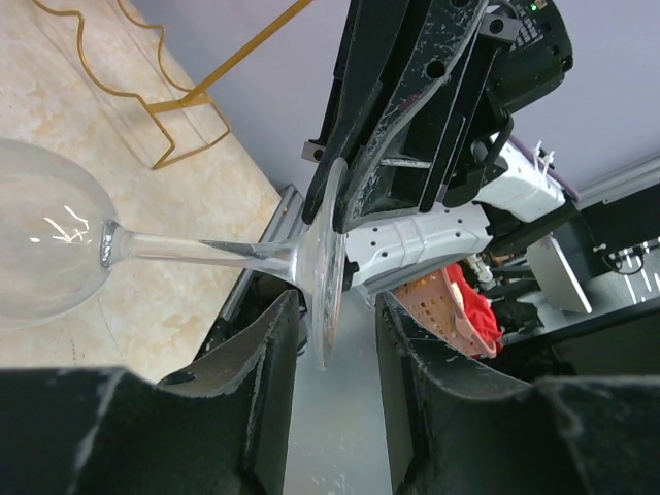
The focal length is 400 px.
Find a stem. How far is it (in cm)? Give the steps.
Location: (273, 258)
Endpoints: (103, 243), (294, 260)
Span in pixels = sqrt((294 - 103)^2 + (260 - 243)^2) = 192 px
Actual span: about 6.4 cm
Depth = focal length * actual span / span in pixels = 400 * 6.4 / 192 = 13.3 cm
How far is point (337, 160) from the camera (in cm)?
13.6
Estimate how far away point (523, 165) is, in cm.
40.1
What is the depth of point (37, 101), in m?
0.404
